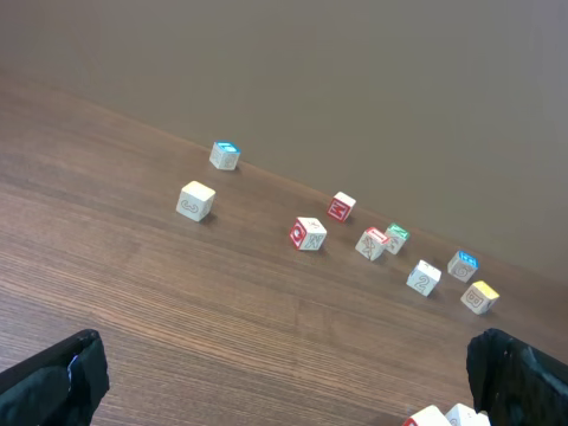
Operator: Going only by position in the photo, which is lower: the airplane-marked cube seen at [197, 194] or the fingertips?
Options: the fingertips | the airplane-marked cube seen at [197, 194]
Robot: the fingertips
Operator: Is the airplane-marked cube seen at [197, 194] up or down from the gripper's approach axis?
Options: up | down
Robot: down
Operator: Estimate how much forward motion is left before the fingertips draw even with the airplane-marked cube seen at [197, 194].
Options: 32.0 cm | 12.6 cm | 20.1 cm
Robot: 32.0 cm
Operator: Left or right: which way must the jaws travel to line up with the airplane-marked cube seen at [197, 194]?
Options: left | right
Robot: left
